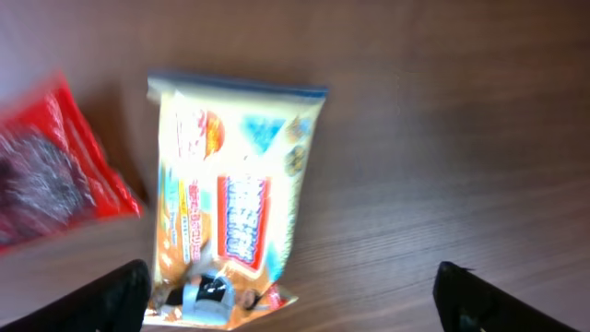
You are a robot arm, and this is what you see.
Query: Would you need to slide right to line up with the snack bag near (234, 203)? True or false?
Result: False.
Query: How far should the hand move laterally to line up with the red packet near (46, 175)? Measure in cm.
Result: 16.6 left
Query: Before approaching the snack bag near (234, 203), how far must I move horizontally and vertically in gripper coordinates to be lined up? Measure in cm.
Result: 4.5 left, 5.0 down
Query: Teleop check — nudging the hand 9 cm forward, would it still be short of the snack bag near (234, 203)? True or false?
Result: True.
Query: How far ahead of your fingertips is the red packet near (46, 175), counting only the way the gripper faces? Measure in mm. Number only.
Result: 105
